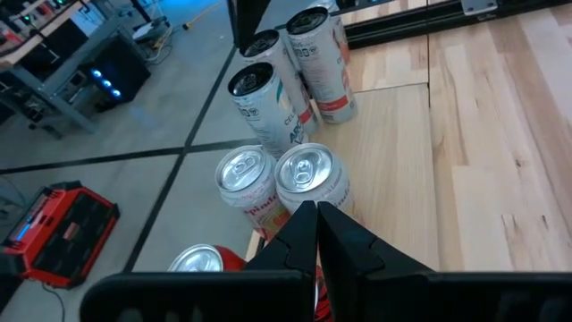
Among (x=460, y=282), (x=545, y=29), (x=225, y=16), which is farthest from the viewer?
(x=225, y=16)

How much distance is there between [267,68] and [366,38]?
0.385 metres

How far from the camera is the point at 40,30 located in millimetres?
2577

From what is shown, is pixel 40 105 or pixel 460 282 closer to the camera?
pixel 460 282

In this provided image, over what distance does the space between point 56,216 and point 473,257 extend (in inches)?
77.50

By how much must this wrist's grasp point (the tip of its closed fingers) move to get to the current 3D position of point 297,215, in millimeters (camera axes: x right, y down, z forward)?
(-7, -3, -17)

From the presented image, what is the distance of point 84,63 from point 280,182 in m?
3.420

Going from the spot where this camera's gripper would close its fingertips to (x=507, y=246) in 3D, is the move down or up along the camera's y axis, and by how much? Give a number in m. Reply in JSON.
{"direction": "down", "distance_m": 0.069}

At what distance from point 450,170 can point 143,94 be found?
326.4cm

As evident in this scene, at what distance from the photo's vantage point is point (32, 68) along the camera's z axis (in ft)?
8.501

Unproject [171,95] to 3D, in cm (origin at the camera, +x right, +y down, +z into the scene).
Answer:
(-113.0, -66.2, 277.1)

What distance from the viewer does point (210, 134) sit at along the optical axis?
2115 millimetres

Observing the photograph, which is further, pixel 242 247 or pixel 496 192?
pixel 242 247

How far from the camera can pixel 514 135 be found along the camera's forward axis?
378mm

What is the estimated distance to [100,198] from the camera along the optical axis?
1821mm

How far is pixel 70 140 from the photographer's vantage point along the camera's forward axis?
117.79 inches

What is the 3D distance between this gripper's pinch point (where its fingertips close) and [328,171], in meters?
0.136

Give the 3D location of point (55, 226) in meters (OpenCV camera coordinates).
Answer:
(-1.289, 0.347, 1.583)

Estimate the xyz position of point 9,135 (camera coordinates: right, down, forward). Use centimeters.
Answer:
(-372.8, -38.2, 382.0)

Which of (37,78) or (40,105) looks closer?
(37,78)

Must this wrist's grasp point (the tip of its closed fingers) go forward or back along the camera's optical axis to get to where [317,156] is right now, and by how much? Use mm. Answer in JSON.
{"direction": "forward", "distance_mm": 144}

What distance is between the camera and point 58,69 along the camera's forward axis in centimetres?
271.6

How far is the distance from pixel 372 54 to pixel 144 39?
153.66 inches

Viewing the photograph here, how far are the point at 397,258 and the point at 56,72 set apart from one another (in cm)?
352.7

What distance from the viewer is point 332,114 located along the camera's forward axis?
0.425 meters

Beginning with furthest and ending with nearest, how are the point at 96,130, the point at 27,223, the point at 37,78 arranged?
the point at 96,130, the point at 37,78, the point at 27,223

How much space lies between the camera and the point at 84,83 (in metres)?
3.000
